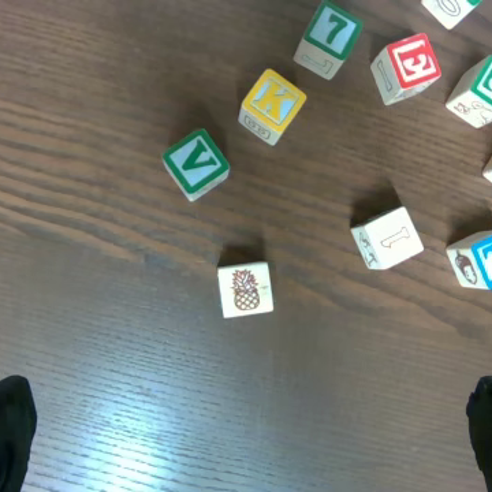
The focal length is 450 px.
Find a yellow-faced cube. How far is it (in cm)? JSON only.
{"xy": [274, 103], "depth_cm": 26.8}
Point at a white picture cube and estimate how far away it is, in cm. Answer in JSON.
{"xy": [386, 237], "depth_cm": 27.3}
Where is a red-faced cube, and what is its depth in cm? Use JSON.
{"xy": [406, 70], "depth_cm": 27.9}
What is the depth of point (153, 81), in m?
0.293
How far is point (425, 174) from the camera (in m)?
0.310
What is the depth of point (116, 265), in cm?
28.6
